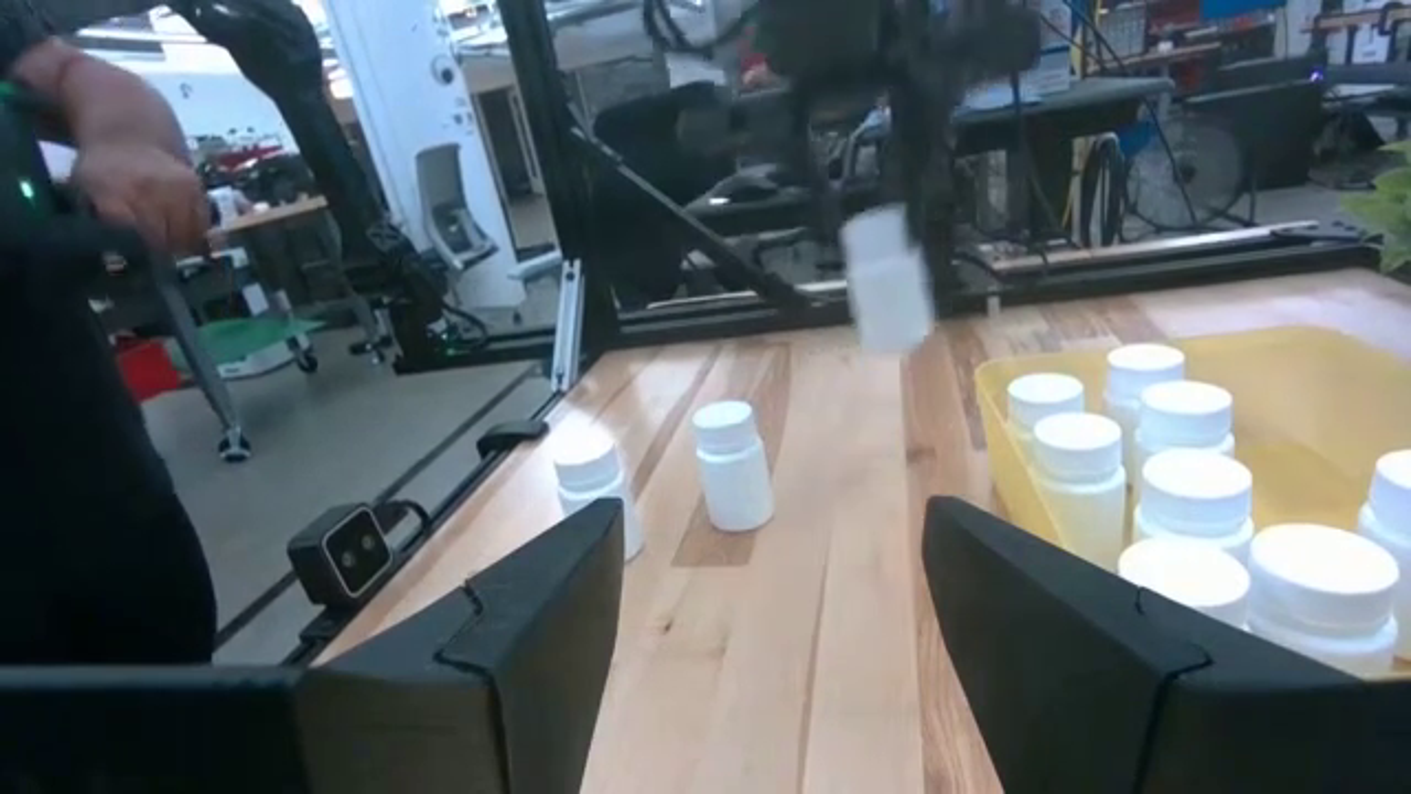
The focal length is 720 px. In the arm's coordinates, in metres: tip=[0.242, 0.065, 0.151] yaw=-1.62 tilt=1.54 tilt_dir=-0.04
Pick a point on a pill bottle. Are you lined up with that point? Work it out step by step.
Pill bottle: pixel (1081, 475)
Going straight down, the gripper lands: below the image
Offset right in the image ~ 0.136 m
Offset up in the image ~ 0.181 m
Image right, in the arm's axes = (cos(yaw), sin(yaw)) = (cos(-1.62), sin(-1.62)) = (-0.049, -0.999)
Image up, in the arm's axes = (-sin(yaw), cos(yaw)) = (0.999, -0.049)
Move = offset right * image right + offset up * image up = 0.136 * (-0.049, -0.999) + 0.181 * (0.999, -0.049) = (0.174, -0.145) m
New position = tip + move = (0.242, 0.065) + (0.174, -0.145) = (0.416, -0.080) m
Length of the move = sqrt(0.174**2 + (-0.145)**2) = 0.226 m
Lined up (within 0.02 m)? 0.226 >= 0.02, so no
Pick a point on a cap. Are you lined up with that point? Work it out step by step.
Cap: pixel (1046, 393)
Going straight down, the gripper lands: below the image
Offset right in the image ~ 0.145 m
Offset up in the image ~ 0.239 m
Image right, in the arm's axes = (cos(yaw), sin(yaw)) = (cos(-1.62), sin(-1.62)) = (-0.049, -0.999)
Image up, in the arm's axes = (-sin(yaw), cos(yaw)) = (0.999, -0.049)
Move = offset right * image right + offset up * image up = 0.145 * (-0.049, -0.999) + 0.239 * (0.999, -0.049) = (0.232, -0.157) m
New position = tip + move = (0.242, 0.065) + (0.232, -0.157) = (0.474, -0.092) m
Length of the move = sqrt(0.232**2 + (-0.157)**2) = 0.280 m
Lined up (within 0.02 m)? 0.280 >= 0.02, so no
